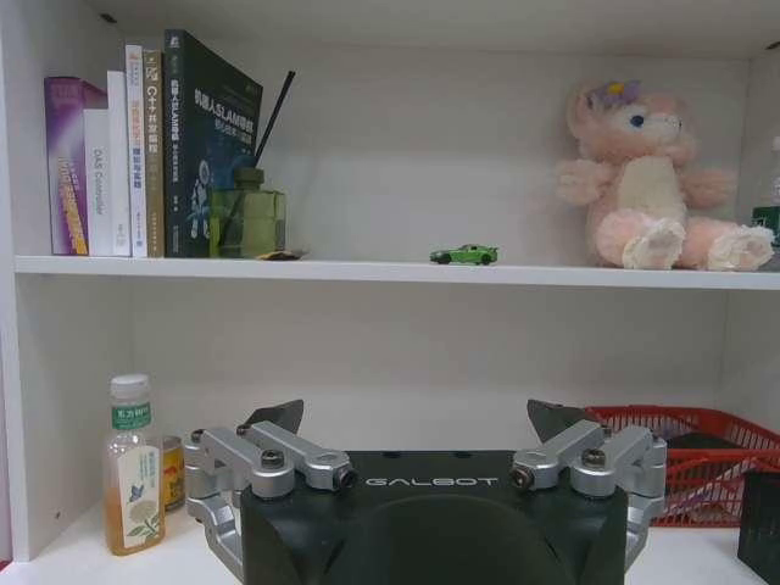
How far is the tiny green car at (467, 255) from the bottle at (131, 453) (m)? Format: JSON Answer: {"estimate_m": 0.451}
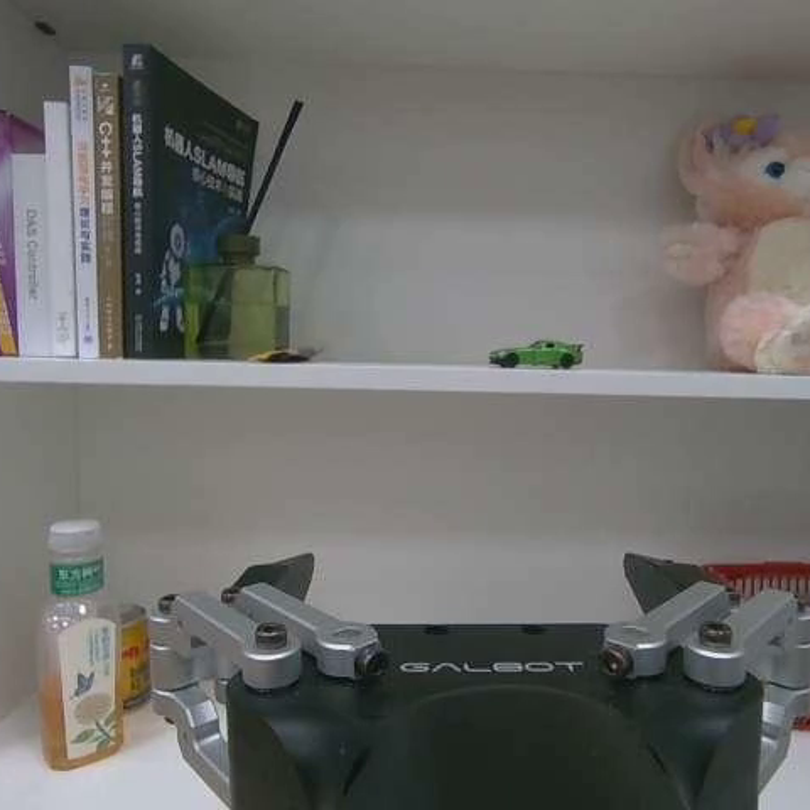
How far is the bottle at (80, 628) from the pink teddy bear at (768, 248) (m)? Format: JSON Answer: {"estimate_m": 0.713}
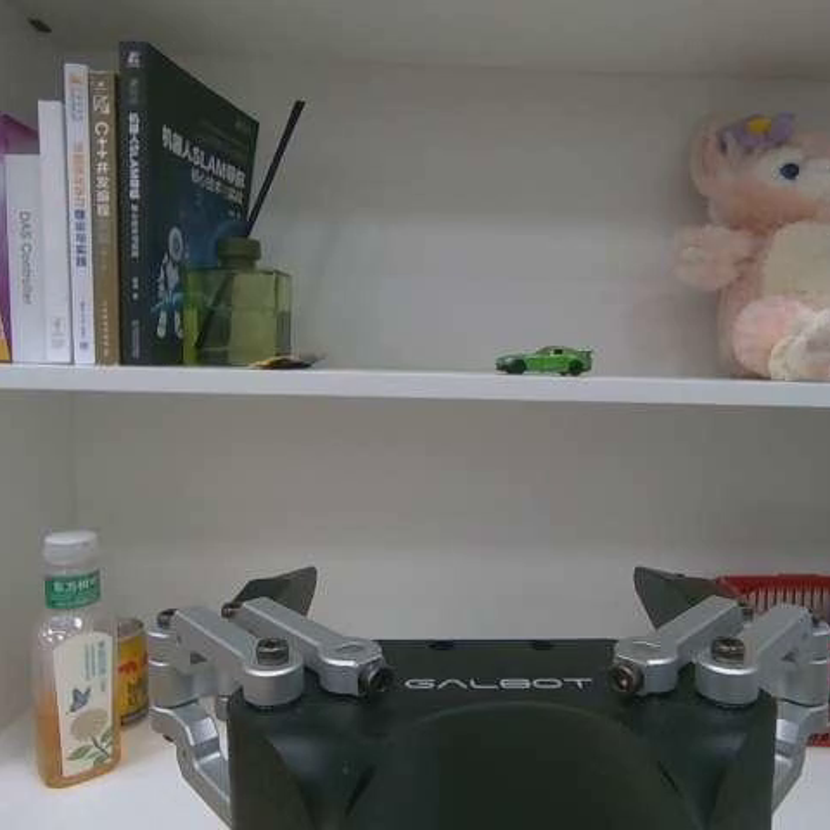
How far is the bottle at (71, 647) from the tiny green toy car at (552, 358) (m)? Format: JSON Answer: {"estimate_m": 0.457}
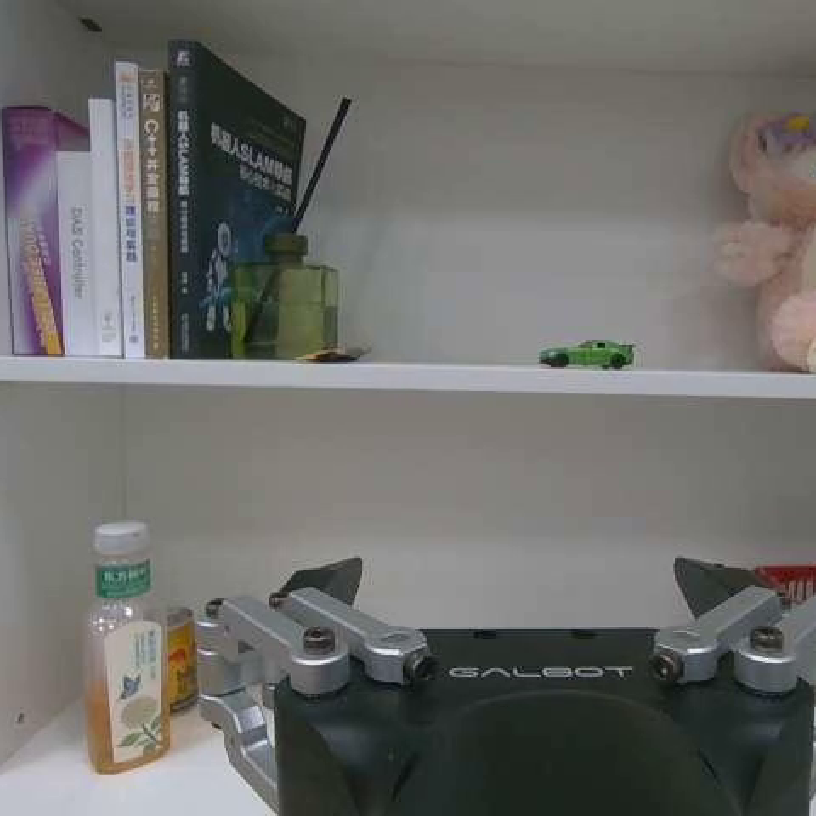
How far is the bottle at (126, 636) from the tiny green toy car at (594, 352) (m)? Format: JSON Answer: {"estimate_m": 0.454}
